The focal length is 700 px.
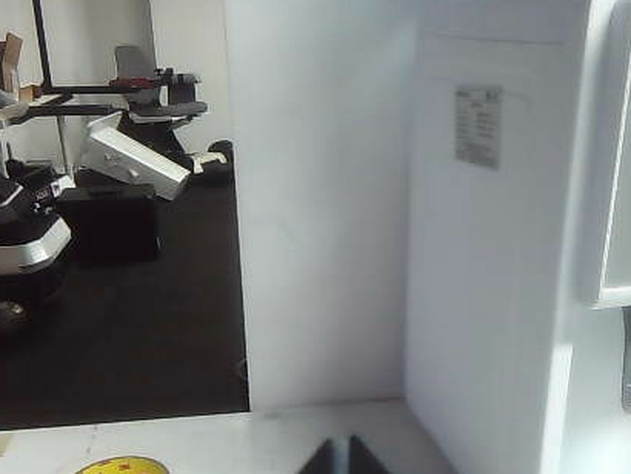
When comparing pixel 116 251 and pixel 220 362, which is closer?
pixel 220 362

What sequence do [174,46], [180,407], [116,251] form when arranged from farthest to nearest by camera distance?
1. [174,46]
2. [116,251]
3. [180,407]

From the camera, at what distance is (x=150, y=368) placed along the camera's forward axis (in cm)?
212.5

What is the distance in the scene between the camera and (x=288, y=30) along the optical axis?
568 mm

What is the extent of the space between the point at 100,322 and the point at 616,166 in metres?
2.290

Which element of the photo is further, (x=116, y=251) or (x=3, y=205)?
(x=116, y=251)

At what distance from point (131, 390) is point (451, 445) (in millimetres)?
1615

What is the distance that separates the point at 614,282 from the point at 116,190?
293.7 cm

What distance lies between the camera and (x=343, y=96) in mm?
587

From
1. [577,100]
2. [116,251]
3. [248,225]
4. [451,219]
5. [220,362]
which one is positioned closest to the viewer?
[577,100]

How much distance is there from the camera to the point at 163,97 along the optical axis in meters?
3.612

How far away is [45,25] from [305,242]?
2.983m

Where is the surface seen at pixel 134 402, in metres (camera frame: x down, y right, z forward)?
(0.465, -0.507, 1.950)

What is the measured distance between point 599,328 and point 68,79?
3383 mm

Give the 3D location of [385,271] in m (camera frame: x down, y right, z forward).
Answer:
(0.032, 0.065, 0.640)

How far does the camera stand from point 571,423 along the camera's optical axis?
18.47 inches

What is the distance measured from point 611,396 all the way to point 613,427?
7.2 cm

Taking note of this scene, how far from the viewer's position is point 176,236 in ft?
10.645

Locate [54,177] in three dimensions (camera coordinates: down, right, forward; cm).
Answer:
(-25.1, -112.2, 308.6)

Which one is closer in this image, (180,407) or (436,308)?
(436,308)

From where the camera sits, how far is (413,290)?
2.039 feet

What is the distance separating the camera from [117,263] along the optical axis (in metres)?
2.942

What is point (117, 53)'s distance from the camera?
368.2 cm
